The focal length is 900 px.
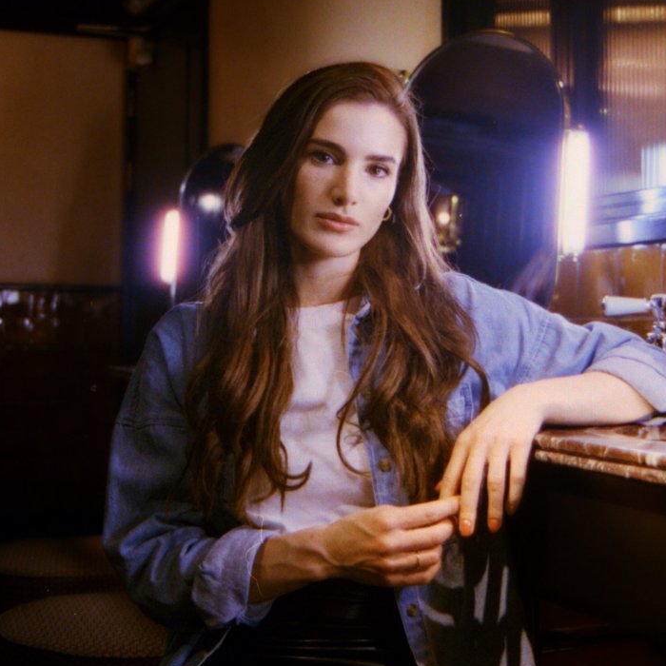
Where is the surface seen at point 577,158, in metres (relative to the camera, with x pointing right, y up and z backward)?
(0.47, 0.33, -1.70)

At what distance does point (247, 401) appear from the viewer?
1174mm

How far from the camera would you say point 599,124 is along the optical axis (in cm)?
202

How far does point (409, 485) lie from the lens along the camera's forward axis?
116 centimetres

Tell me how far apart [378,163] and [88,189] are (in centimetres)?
247

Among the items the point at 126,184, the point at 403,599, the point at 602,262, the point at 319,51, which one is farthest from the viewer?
the point at 126,184

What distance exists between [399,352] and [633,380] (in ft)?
1.01

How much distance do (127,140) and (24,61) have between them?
0.67 m

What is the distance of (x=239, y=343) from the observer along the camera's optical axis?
1.22 meters

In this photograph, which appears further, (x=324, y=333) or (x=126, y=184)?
(x=126, y=184)

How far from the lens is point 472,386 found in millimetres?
1213

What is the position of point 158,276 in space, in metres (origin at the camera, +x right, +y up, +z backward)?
(-0.63, 0.20, -3.25)

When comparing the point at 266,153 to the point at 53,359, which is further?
the point at 53,359

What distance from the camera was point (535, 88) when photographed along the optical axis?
1.68m

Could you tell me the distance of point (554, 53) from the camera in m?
2.12

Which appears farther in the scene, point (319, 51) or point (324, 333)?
point (319, 51)

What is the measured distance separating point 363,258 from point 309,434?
275 millimetres

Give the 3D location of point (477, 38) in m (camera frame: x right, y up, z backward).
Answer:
(0.27, 0.56, -1.70)

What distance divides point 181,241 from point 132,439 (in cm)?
139

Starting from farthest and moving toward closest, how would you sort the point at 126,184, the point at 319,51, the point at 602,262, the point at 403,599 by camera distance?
the point at 126,184 > the point at 602,262 > the point at 319,51 > the point at 403,599

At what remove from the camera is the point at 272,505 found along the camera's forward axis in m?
1.15

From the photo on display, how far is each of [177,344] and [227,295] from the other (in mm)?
116

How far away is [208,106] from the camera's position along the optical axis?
253 cm
